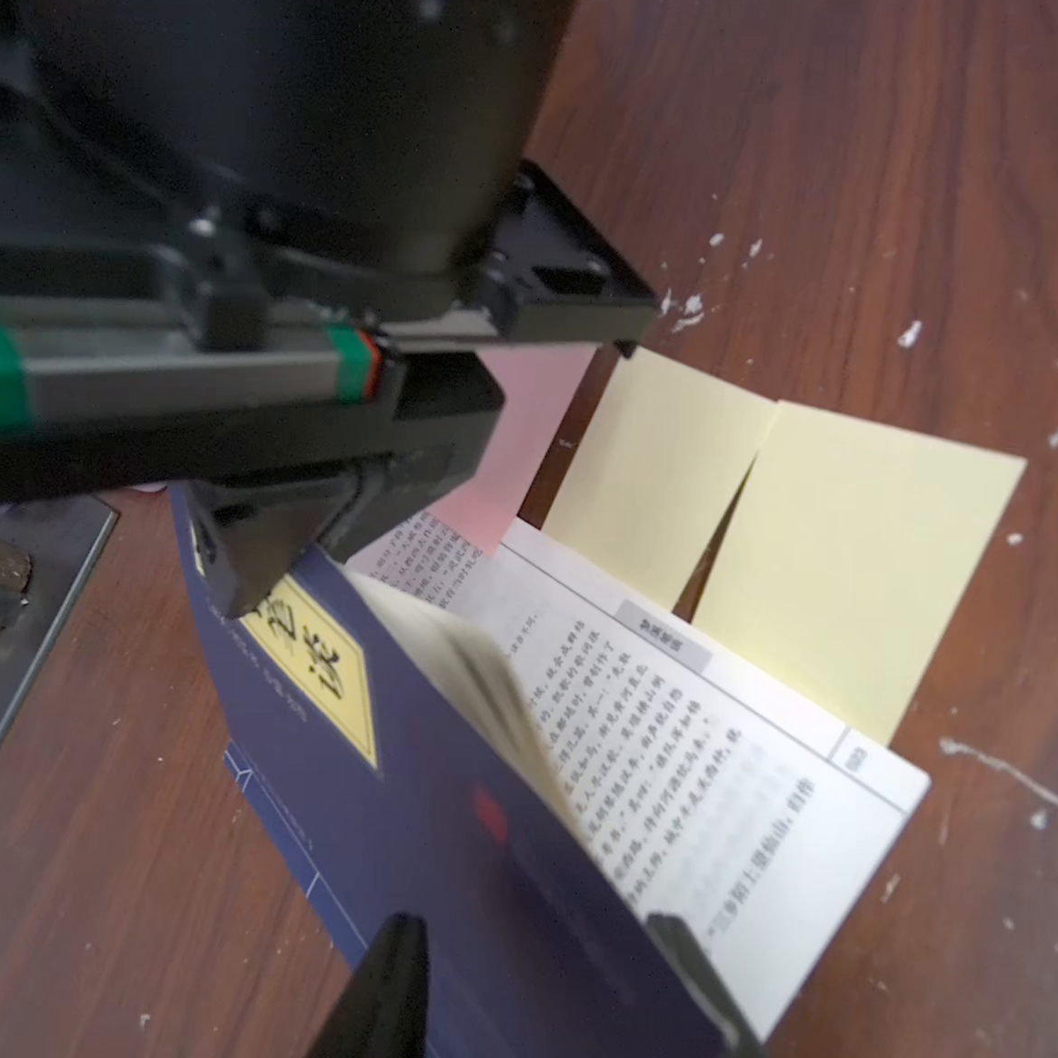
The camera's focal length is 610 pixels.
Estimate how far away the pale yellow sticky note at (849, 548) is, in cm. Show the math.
Physical size ≈ 6.8 cm
Opposite edges: (787, 684), (904, 431)
Size in pixels = √((904 − 787)² + (684 − 431)²) = 279 px
Distance from the camera = focal length × physical size / size in pixels = 610 × 6.8 / 279 = 14.9 cm
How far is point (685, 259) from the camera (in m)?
0.205
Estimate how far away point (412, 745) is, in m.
0.104
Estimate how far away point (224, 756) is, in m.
0.236
